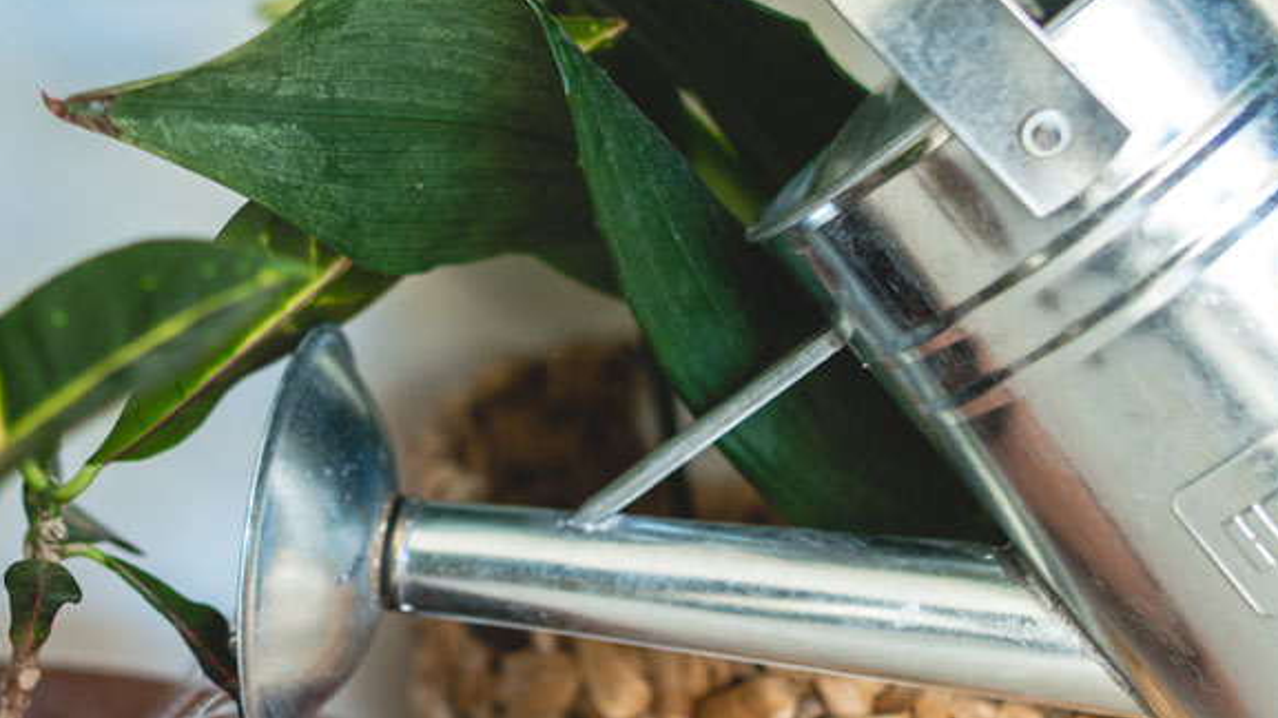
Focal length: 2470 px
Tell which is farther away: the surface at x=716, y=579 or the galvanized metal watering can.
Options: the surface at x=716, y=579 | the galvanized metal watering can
the surface at x=716, y=579
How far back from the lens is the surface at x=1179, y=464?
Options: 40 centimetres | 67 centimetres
40 centimetres
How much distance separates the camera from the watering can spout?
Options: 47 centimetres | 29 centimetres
47 centimetres
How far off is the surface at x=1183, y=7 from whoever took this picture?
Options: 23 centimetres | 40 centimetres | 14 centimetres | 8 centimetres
40 centimetres
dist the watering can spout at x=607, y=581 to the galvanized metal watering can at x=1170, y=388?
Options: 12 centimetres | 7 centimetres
12 centimetres
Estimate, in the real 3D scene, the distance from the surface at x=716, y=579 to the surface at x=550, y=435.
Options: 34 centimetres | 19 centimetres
19 centimetres
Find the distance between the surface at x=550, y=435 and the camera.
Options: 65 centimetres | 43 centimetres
65 centimetres
